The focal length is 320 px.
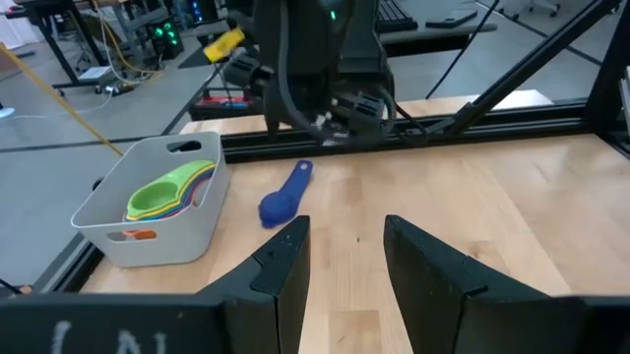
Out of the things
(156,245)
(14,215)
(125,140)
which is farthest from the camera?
(125,140)

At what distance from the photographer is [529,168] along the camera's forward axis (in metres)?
0.449

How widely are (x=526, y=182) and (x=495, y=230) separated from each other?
4.25 inches

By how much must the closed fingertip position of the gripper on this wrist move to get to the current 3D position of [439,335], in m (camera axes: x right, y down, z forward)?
(0.016, 0.014, -0.042)

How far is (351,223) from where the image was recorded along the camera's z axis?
407 mm

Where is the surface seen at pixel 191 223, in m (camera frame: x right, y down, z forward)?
(-0.143, 0.049, 0.360)

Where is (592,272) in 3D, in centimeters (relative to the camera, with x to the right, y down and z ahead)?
(27.2, 9.2, 31.3)

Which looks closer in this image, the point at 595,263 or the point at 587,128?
the point at 595,263

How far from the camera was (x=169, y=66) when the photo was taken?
13.790 feet

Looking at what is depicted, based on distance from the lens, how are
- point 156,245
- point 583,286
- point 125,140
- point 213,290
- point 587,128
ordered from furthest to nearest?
point 125,140
point 587,128
point 156,245
point 583,286
point 213,290

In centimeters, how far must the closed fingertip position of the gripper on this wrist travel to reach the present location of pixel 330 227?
30.0

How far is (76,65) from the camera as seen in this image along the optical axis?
3.837 metres

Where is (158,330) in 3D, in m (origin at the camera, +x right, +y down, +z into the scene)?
(-0.018, 0.017, 0.035)

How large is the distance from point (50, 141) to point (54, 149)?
237 millimetres

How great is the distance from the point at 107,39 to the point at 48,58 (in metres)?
1.250

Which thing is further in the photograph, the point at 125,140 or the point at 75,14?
the point at 75,14

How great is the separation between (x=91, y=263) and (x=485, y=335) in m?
0.471

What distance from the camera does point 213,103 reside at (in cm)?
187.1

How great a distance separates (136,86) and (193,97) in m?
1.004

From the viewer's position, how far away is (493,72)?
273.6 centimetres

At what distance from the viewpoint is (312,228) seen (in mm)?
409

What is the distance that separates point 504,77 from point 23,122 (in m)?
4.384

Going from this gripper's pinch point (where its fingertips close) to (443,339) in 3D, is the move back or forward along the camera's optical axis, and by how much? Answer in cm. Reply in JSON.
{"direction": "back", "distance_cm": 4.3}

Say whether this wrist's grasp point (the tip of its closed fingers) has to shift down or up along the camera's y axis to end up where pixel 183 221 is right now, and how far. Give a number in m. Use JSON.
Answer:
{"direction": "down", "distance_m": 0.027}

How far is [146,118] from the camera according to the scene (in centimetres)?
296.2

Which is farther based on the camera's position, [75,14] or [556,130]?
[75,14]

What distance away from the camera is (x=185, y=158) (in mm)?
513
